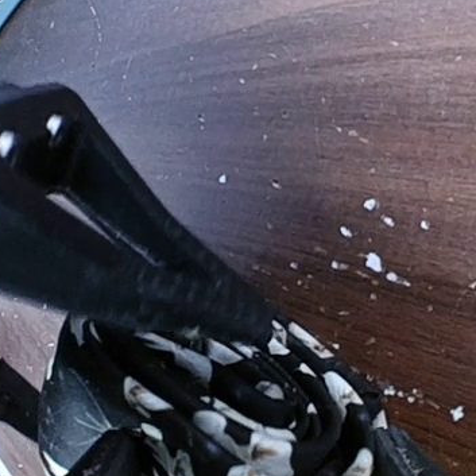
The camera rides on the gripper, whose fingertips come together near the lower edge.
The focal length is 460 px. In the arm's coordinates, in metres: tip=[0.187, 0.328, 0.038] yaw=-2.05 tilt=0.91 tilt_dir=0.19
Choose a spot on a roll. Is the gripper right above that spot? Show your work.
Roll: pixel (212, 407)
Spot straight below the gripper: (252, 454)
Gap right in the image ≈ 0.005 m (measured in the arm's xy plane; from this camera angle, the point appears left of the landing spot)
Gap up in the image ≈ 0.014 m
Image right, in the arm's axes = (cos(yaw), sin(yaw)) = (cos(-2.05), sin(-2.05)) = (-0.461, -0.887)
Image up, in the arm's axes = (-sin(yaw), cos(yaw)) = (0.887, -0.461)
Move = gap right × image right + gap up × image up = 0.005 × (-0.461, -0.887) + 0.014 × (0.887, -0.461) = (0.010, -0.011) m
New position = tip + move = (0.187, 0.328) + (0.010, -0.011) = (0.197, 0.317) m
Distance to move = √(0.010² + (-0.011)²) = 0.015 m
Lined up (within 0.02 m)? 0.015 < 0.02, so yes
